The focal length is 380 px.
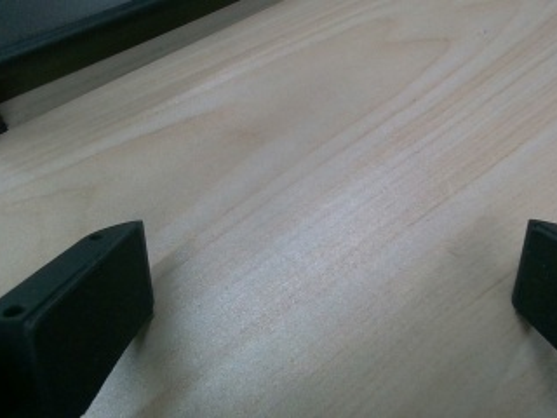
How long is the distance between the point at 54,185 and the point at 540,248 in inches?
5.37

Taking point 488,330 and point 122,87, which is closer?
point 488,330

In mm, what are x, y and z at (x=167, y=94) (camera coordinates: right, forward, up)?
(-41, 141, 42)

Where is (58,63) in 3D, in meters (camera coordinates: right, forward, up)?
(-0.081, 0.142, 0.054)

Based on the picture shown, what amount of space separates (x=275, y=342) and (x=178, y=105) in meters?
0.09

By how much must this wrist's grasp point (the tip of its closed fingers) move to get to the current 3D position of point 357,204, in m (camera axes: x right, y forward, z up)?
(0.010, 0.003, 0.009)

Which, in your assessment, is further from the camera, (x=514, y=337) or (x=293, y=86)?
(x=293, y=86)

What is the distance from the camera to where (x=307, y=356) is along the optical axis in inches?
3.78

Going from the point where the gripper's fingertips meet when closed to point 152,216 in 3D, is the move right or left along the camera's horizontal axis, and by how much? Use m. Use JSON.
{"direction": "left", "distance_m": 0.053}

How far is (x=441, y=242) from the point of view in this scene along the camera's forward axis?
0.11 metres

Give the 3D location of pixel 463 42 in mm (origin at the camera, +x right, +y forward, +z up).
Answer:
(76, 151, 68)

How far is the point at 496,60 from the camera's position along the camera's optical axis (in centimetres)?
14.5

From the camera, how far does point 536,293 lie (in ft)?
0.26

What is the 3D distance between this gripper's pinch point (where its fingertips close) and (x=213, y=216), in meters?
0.04

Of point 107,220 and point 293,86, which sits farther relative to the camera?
point 293,86

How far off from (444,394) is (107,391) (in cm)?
7.8

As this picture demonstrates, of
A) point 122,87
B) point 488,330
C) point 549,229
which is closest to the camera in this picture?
point 549,229

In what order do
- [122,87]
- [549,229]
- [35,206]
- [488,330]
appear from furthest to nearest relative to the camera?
[122,87], [35,206], [488,330], [549,229]

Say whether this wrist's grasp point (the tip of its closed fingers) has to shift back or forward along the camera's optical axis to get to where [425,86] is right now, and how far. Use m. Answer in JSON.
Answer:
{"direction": "forward", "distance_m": 0.027}

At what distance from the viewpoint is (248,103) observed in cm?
13.8

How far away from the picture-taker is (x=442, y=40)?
15.1 centimetres

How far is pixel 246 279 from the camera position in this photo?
4.19 inches

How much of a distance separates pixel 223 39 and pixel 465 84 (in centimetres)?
9.7

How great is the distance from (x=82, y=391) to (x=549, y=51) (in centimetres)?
19.0

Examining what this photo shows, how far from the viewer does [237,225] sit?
11.4cm

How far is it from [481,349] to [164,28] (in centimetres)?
16.1

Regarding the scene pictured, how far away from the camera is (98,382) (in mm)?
70
